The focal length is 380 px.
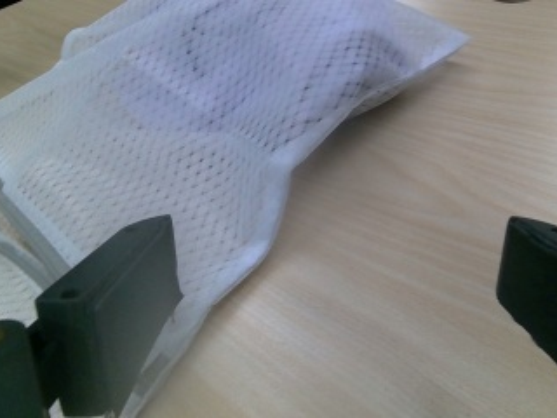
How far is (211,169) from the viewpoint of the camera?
199mm

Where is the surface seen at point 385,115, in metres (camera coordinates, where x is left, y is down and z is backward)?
(-0.070, -0.061, -0.242)

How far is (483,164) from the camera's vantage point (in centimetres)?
20.2

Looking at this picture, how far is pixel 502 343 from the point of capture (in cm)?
14.1

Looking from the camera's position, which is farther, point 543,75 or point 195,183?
point 543,75

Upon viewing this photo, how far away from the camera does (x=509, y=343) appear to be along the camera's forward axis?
0.141m

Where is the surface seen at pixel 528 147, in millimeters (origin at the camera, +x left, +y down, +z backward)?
(-141, -35, -203)

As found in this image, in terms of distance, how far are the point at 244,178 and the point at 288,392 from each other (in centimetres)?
9.9

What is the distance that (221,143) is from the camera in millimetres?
204

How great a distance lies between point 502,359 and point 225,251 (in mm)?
125

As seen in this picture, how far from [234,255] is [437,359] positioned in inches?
3.92

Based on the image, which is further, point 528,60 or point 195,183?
point 528,60

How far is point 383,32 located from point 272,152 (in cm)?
9.6

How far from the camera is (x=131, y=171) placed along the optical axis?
0.215m

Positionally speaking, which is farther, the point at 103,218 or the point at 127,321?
the point at 103,218

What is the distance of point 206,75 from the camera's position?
0.227 m

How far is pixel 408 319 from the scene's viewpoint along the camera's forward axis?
0.155 meters

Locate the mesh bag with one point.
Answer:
[194,96]
